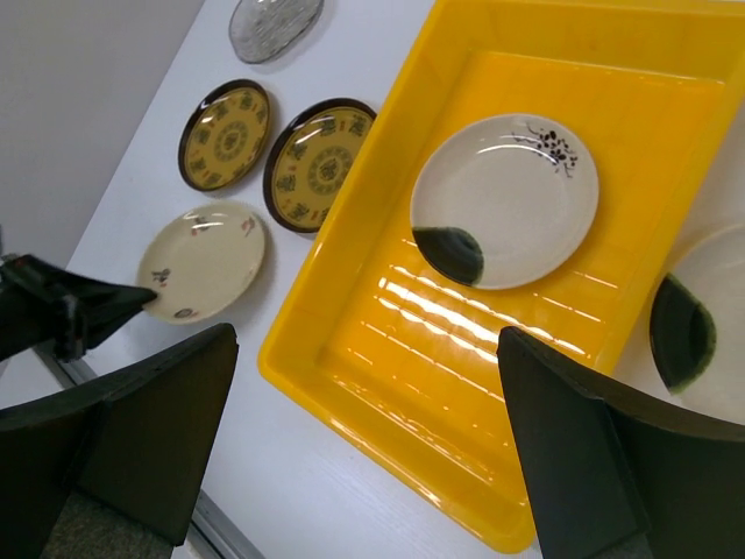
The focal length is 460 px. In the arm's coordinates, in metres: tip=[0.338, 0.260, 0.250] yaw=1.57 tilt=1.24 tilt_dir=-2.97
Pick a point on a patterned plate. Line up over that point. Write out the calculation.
Patterned plate: at (203, 261)
Spot straight below the gripper: (519, 390)
Gap right in the image: about -0.336 m
Gap up in the image: about 0.155 m
Image right, in the arm's axes = (cos(yaw), sin(yaw)) = (cos(1.57), sin(1.57)) = (0.001, 1.000)
Image up, in the arm's axes = (-sin(yaw), cos(yaw)) = (-1.000, 0.001)
Move = gap right * image right + gap up * image up = -0.336 * (0.001, 1.000) + 0.155 * (-1.000, 0.001) = (-0.155, -0.336) m
Target = tip + move = (0.338, 0.260) + (-0.155, -0.336) = (0.183, -0.076) m
Length of the move = sqrt((-0.155)^2 + (-0.336)^2) = 0.370 m
Lined up to begin with (within 0.02 m)? 0.370 >= 0.02, so no
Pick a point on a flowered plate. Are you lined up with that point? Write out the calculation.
Flowered plate: at (505, 197)
Spot straight below the gripper: (519, 390)
Gap right in the image: about 0.007 m (measured in the arm's xy plane; from this camera angle, the point appears left of the landing spot)
Gap up in the image: about 0.153 m
Image right, in the arm's axes = (cos(yaw), sin(yaw)) = (cos(1.57), sin(1.57)) = (0.001, 1.000)
Image up, in the arm's axes = (-sin(yaw), cos(yaw)) = (-1.000, 0.001)
Move = gap right * image right + gap up * image up = 0.007 * (0.001, 1.000) + 0.153 * (-1.000, 0.001) = (-0.153, 0.007) m
Target = tip + move = (0.338, 0.260) + (-0.153, 0.007) = (0.185, 0.267) m
Length of the move = sqrt((-0.153)^2 + 0.007^2) = 0.153 m
Lined up (within 0.02 m)? 0.153 >= 0.02, so no
